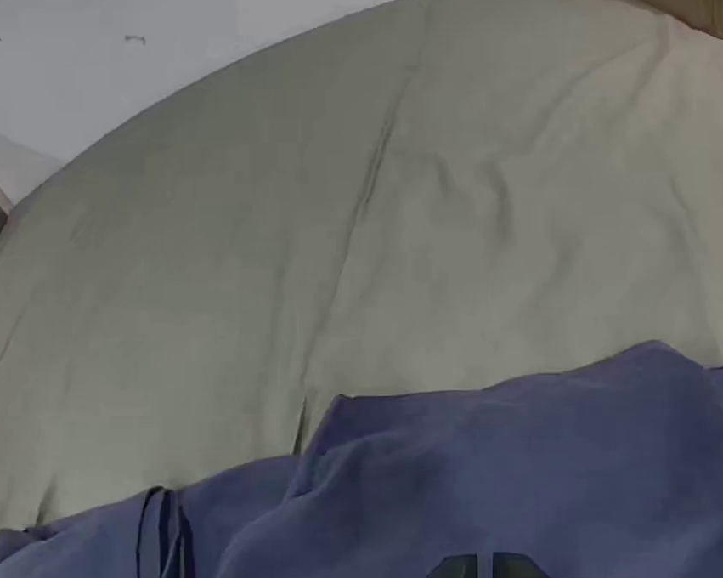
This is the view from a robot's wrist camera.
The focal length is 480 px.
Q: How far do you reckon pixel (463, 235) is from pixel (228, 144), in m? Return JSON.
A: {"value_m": 0.398}
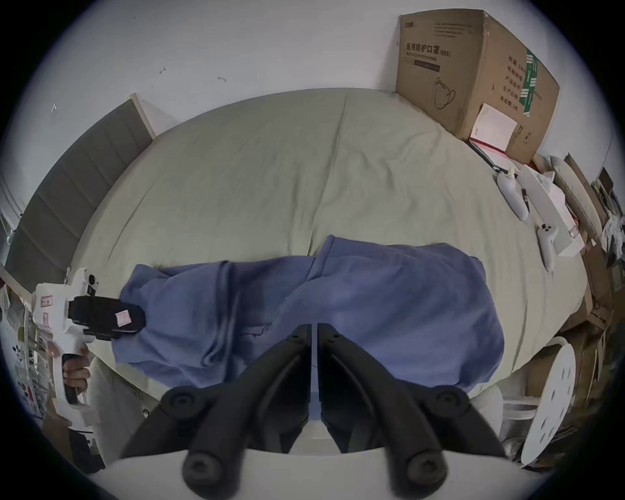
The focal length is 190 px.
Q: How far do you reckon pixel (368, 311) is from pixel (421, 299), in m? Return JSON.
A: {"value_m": 0.059}
